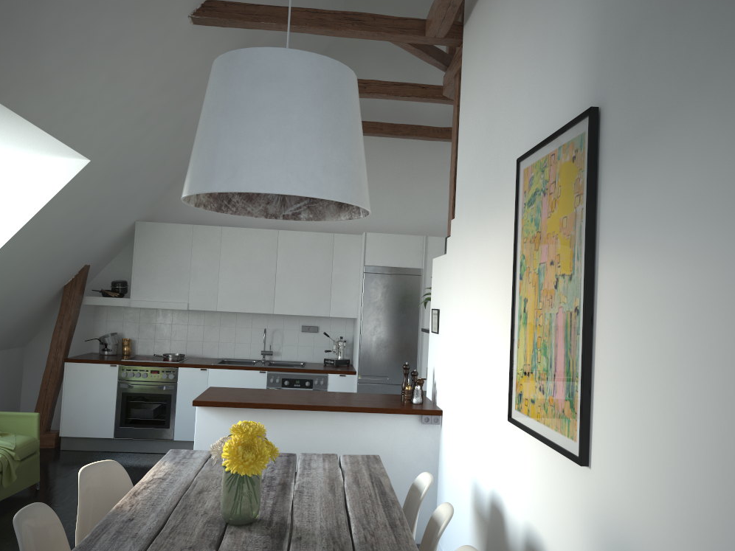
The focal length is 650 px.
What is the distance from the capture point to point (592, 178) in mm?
2155

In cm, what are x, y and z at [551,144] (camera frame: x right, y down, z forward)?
(71, -51, 253)

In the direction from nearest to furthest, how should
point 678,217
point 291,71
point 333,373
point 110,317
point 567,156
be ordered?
point 678,217
point 291,71
point 567,156
point 333,373
point 110,317

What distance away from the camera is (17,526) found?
90.1 inches

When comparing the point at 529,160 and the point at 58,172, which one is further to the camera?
the point at 58,172

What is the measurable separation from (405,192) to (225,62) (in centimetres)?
547

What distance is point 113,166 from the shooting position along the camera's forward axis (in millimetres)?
5358

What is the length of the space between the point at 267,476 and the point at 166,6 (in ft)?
9.62

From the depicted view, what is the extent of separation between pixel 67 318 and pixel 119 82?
320cm

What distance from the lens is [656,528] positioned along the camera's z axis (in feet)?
5.55

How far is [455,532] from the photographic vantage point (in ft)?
12.8

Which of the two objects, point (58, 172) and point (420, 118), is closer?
point (58, 172)

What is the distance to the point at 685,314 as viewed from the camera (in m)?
1.61

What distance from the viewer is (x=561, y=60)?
257 centimetres

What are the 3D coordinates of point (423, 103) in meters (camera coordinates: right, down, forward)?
(0.66, -2.02, 7.69)

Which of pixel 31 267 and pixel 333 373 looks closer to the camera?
pixel 31 267

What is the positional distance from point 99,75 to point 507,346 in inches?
118

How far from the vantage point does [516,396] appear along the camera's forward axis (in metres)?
2.82

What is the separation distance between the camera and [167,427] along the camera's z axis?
6.59m

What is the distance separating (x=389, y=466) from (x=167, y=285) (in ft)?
11.6

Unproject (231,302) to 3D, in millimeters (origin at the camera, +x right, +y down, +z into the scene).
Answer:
(-1447, 282, 6967)

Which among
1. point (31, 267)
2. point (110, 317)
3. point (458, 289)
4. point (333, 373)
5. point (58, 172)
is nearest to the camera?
point (458, 289)

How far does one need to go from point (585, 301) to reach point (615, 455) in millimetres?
492
